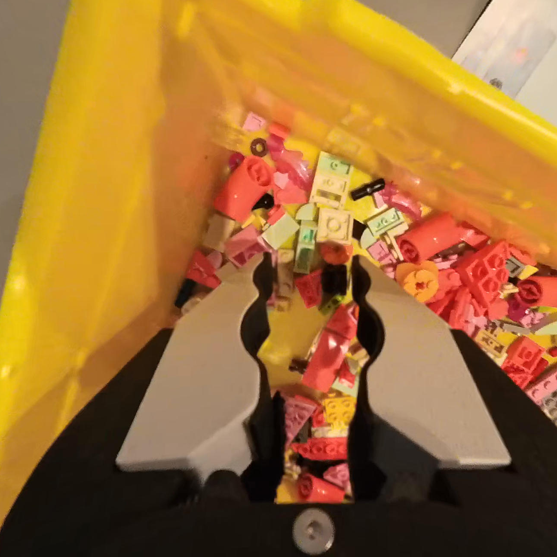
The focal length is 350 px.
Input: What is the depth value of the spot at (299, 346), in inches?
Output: Approx. 7.2 inches.
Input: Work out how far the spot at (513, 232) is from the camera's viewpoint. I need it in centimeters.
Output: Approx. 12.9 centimeters.
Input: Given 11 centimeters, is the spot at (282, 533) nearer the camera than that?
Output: Yes.
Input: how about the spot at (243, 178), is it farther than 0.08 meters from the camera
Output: Yes.
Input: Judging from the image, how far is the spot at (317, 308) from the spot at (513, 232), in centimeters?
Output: Approx. 9.3 centimeters.
